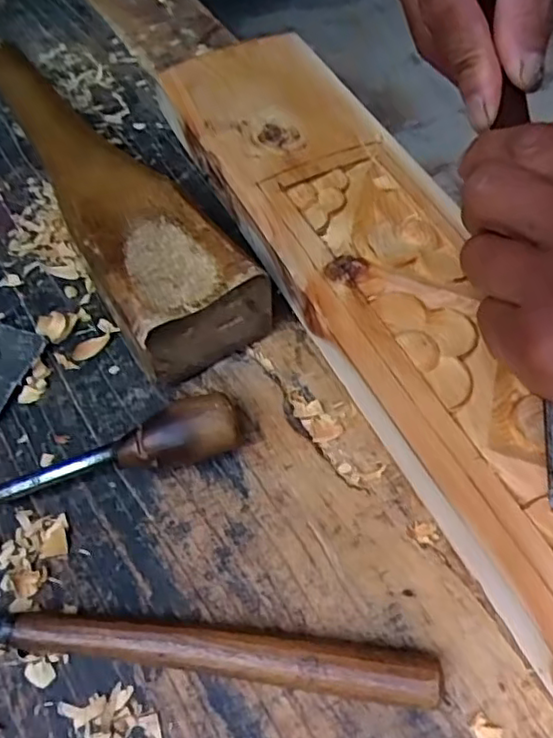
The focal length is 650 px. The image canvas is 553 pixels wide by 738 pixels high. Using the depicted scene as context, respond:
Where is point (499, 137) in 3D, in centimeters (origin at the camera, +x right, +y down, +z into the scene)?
(8.4, -8.7, 24.8)

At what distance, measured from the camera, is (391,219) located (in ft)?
1.071

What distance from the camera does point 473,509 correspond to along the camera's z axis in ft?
0.805

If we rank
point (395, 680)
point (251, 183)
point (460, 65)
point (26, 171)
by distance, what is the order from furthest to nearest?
point (26, 171)
point (251, 183)
point (460, 65)
point (395, 680)

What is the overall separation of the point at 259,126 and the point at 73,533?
0.779 feet

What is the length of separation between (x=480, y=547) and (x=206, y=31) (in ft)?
1.332

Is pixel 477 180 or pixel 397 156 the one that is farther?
pixel 397 156

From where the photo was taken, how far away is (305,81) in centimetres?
39.0

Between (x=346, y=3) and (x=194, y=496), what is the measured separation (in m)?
1.367

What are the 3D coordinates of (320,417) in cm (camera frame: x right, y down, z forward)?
(2.0, 2.2, 30.1)

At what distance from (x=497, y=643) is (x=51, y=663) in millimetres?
171

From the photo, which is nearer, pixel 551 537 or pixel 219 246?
pixel 551 537

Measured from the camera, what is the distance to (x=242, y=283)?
285 millimetres

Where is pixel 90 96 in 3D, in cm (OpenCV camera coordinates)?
(-12.5, -18.3, 44.1)

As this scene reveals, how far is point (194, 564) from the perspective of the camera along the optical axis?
267mm

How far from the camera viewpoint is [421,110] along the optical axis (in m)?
1.152

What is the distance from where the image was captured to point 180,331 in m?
0.283

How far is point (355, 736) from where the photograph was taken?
23.1 cm

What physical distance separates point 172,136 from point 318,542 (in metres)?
0.273

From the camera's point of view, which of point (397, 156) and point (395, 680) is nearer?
point (395, 680)

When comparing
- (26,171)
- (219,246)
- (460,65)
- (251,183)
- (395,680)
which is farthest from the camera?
(26,171)

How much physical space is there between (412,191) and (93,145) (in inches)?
6.83

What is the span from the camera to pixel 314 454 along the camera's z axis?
0.290 m
